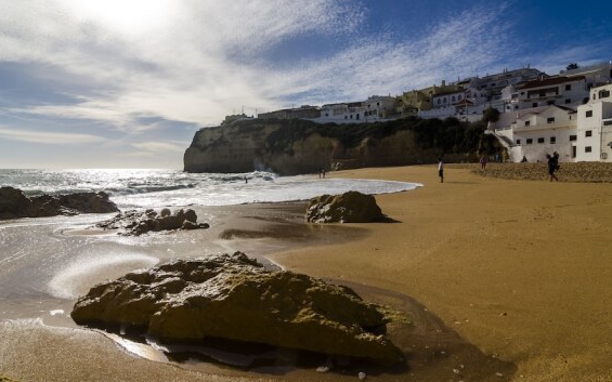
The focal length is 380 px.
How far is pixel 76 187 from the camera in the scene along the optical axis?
153ft

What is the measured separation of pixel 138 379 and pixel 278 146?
73.9 meters

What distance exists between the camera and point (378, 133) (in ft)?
205

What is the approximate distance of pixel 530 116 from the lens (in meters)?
43.4

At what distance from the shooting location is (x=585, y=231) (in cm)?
836

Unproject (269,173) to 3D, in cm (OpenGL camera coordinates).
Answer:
(-683, 322, -7075)

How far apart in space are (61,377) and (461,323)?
4.06 m

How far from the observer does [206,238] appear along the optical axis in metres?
10.1

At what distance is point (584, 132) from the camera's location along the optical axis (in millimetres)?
35678

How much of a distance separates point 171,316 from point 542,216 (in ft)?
33.6

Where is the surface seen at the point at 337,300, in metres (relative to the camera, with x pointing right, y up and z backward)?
(0.35, -1.22, -4.33)

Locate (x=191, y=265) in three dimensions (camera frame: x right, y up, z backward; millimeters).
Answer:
(-1614, -1047, -5387)

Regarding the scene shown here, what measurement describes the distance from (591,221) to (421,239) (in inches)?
167

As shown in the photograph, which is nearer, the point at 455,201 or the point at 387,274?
the point at 387,274

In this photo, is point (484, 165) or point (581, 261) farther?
point (484, 165)

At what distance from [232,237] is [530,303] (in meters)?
7.21

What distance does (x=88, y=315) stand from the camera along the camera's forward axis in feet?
15.4

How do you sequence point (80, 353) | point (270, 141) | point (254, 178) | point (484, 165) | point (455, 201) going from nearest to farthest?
point (80, 353), point (455, 201), point (484, 165), point (254, 178), point (270, 141)

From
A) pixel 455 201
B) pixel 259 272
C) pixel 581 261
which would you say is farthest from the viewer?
pixel 455 201

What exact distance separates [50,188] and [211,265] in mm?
49000

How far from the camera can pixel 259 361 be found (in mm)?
3718

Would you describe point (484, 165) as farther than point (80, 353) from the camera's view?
Yes

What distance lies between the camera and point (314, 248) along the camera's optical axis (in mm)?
8700
